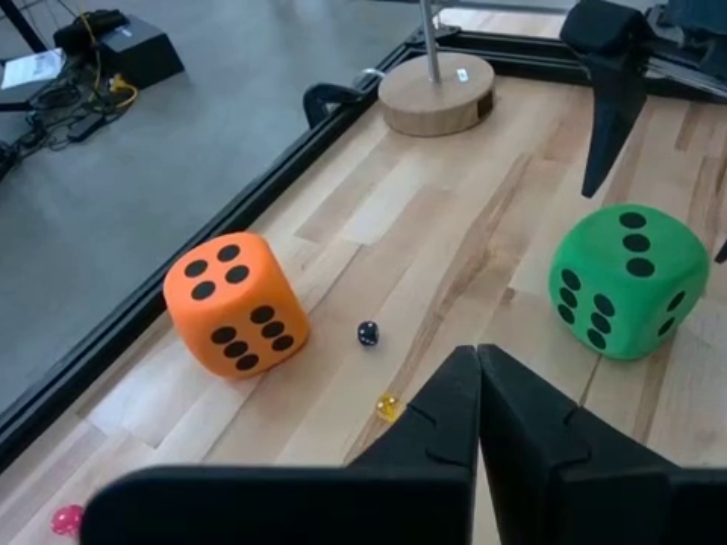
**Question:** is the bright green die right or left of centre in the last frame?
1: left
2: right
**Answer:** 2: right

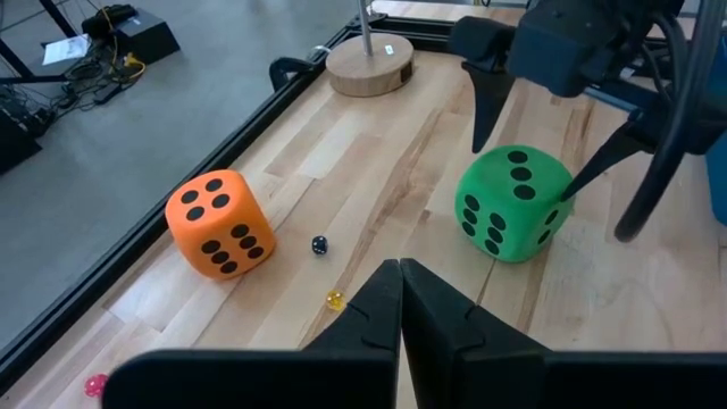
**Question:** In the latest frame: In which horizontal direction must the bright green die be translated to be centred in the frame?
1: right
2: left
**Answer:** 2: left

